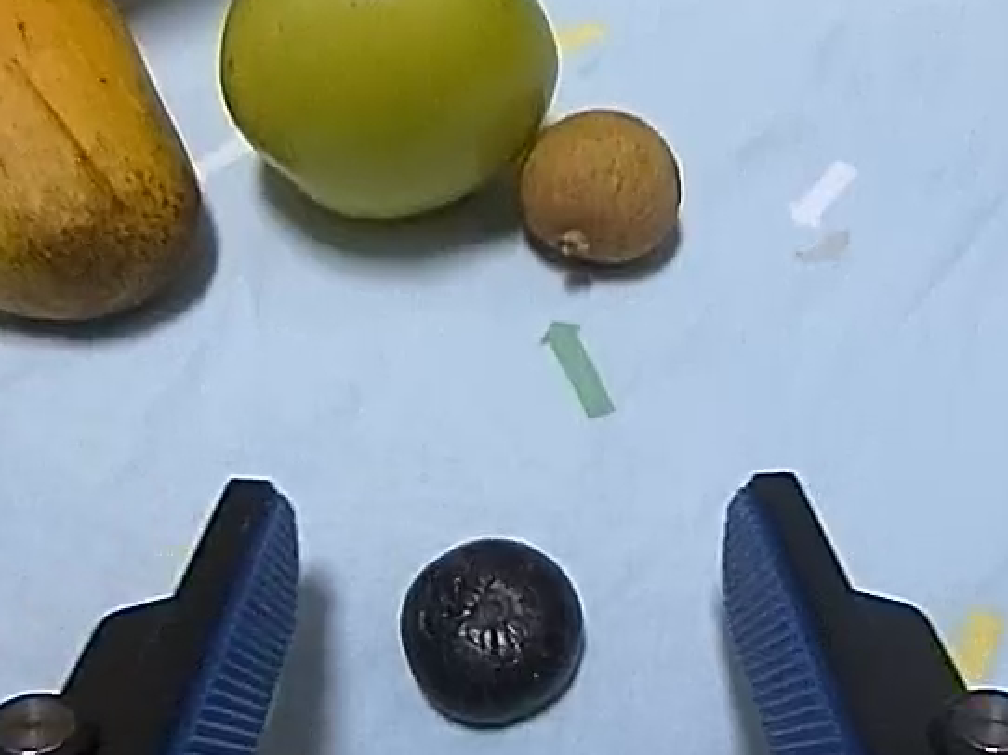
Query: Give me the width of the dark round fruit at x=486, y=623, please. Roughly is fine. Don't use digits.
Result: two centimetres
